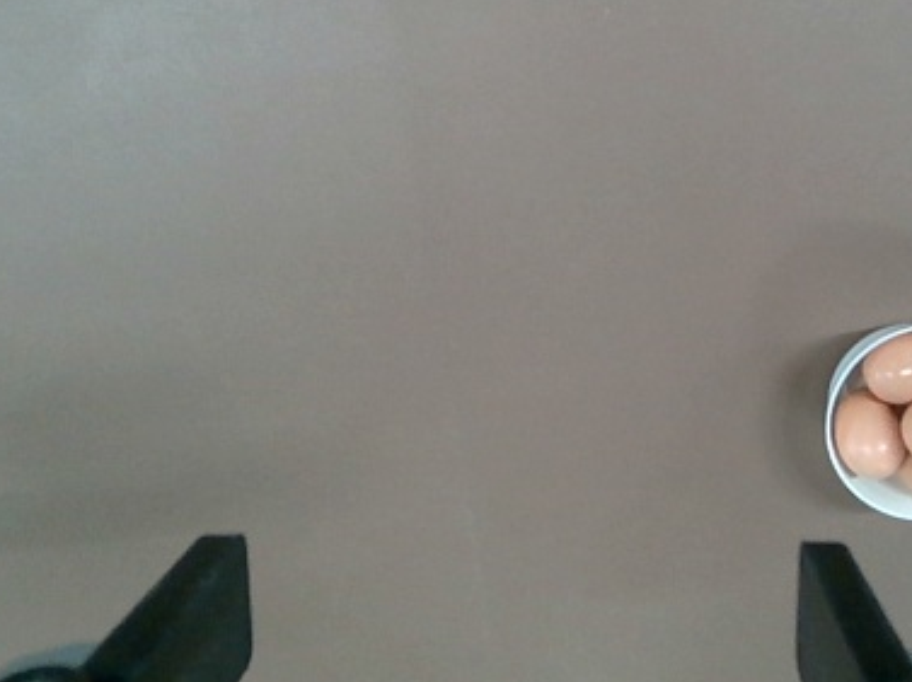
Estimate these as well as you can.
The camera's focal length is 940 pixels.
Suppose the arm on whichever side of the frame is closer handles the orange-brown egg at 903,368. Is that the left-side arm?
no
If someone wants the gripper to back off from the orange-brown egg at 903,368, which way, right or left, should they move it in the camera's view?
left
Scanning sideways across the image, starting from which edge, right or left, would the bowl at 886,496 turn up sooner?
right
